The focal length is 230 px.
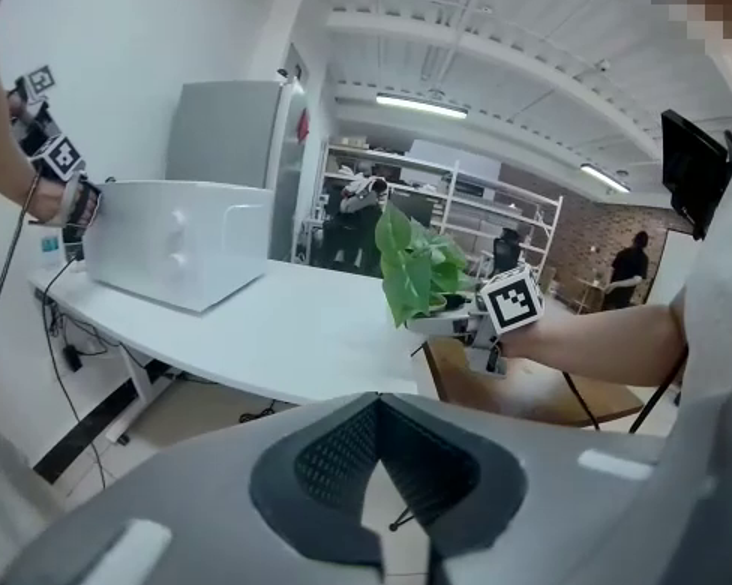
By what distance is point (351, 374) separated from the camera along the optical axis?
348mm

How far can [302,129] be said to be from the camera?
1.002m

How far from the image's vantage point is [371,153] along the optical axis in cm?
307.0

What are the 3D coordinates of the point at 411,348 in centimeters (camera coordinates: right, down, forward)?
(9.3, 11.5, 45.1)

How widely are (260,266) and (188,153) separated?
0.767m

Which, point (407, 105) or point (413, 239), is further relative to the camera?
point (407, 105)

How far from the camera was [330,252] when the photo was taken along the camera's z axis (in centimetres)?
256.0

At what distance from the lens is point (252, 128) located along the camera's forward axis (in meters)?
0.780

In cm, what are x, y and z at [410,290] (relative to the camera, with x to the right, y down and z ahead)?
(4.7, -0.2, 23.8)

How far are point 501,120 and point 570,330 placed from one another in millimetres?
4341

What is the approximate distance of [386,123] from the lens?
130.77 inches

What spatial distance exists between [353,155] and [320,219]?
121.6 centimetres

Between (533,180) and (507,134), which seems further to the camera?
(533,180)

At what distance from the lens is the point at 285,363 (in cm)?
34.0

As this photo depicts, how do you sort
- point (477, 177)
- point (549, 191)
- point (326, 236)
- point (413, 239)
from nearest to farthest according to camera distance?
1. point (413, 239)
2. point (326, 236)
3. point (477, 177)
4. point (549, 191)

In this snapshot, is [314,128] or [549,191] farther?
[549,191]

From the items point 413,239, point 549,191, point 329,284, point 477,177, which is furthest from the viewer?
point 549,191

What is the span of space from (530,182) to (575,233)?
1637 millimetres

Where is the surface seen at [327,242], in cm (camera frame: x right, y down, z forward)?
(-42.2, -55.2, 244.9)

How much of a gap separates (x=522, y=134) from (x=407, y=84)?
6.873 feet

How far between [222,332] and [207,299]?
0.267 ft

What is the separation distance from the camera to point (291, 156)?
3.292ft

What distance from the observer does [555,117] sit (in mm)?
2113
